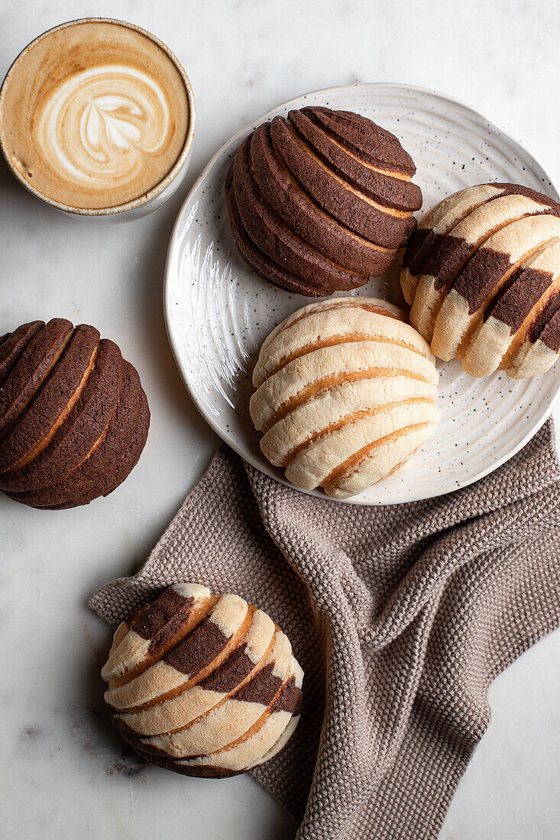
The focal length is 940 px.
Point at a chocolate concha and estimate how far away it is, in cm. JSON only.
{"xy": [203, 682], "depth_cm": 42.9}
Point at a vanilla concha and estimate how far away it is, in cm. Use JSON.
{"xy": [344, 395], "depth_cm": 42.3}
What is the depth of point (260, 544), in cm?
48.5
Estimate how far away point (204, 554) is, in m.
0.476
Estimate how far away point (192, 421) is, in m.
0.487
